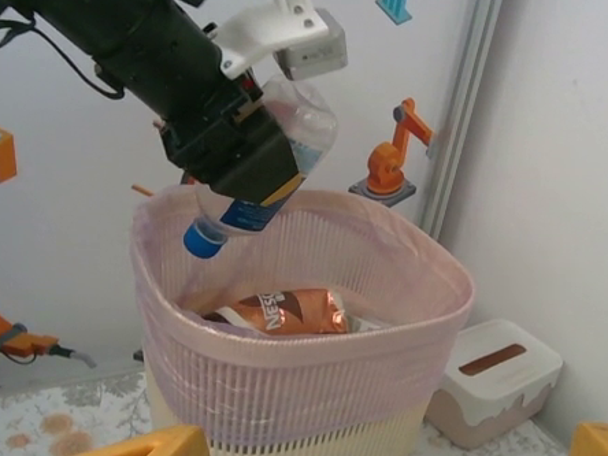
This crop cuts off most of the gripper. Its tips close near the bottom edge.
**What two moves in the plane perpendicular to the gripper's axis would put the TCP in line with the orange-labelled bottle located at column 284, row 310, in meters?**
left 0.088 m / down 0.174 m

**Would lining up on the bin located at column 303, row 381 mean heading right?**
no

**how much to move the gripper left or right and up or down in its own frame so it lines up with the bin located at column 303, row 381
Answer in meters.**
left 0.053 m / down 0.152 m

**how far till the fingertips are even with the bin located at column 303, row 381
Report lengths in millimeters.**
about 203 mm

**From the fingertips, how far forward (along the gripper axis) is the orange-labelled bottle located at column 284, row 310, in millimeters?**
about 324 mm

